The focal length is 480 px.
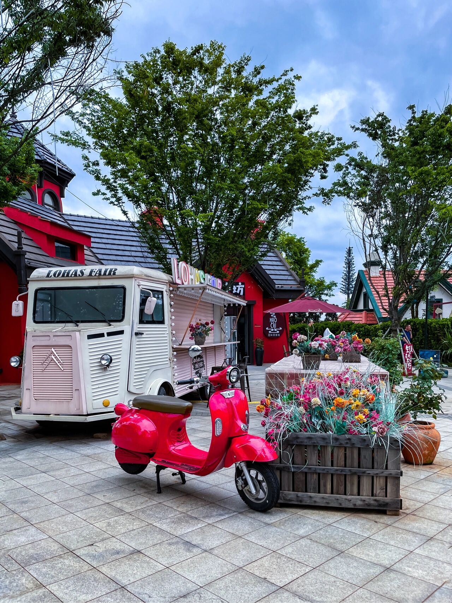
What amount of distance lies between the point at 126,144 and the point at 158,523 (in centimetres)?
1145

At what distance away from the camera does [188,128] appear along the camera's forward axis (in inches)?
527

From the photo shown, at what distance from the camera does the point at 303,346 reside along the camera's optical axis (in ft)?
28.3

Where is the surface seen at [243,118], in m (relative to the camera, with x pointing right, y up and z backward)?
(0.49, 5.12, -13.51)

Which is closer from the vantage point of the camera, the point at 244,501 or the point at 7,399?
the point at 244,501

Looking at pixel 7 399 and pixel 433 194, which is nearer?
pixel 7 399

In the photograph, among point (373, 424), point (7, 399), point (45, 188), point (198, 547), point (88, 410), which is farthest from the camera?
point (45, 188)

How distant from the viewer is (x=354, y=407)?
4.57 metres

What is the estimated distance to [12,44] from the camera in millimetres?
7191

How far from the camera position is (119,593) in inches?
122

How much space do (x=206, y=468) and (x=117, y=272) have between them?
4.11 m

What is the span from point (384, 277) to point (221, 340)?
795 centimetres

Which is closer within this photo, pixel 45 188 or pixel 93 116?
pixel 93 116

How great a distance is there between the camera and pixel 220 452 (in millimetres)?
4543

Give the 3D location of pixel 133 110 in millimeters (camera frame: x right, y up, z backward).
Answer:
(-2600, 5375, -13609)

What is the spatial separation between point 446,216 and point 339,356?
8.32 metres

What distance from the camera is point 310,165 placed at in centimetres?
1384

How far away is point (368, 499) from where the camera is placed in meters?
4.32

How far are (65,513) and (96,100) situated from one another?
12.0 m

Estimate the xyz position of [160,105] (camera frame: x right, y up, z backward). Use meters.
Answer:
(-1.84, 5.53, -13.63)

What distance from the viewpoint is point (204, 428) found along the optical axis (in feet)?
27.0

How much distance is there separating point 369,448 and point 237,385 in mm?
7477

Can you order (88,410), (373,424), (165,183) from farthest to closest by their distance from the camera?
(165,183)
(88,410)
(373,424)
